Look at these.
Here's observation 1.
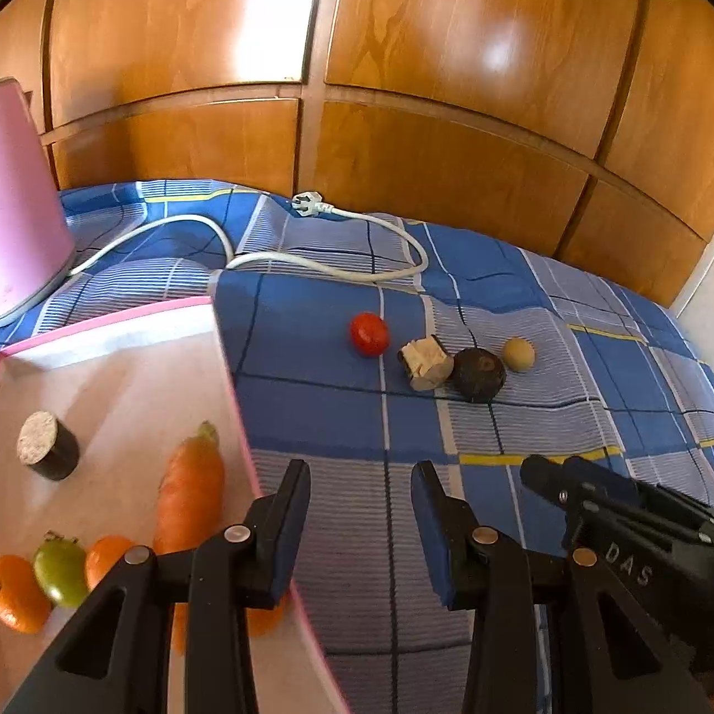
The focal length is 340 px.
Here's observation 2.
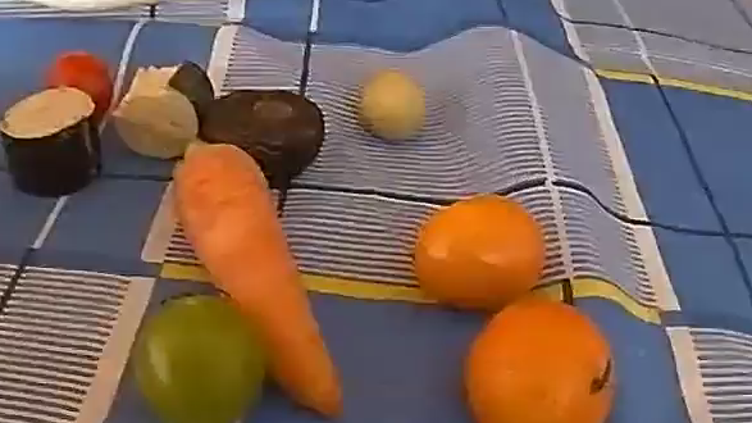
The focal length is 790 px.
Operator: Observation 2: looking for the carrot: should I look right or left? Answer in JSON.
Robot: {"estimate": "left"}
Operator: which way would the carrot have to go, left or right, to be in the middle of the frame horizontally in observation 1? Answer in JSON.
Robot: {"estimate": "right"}
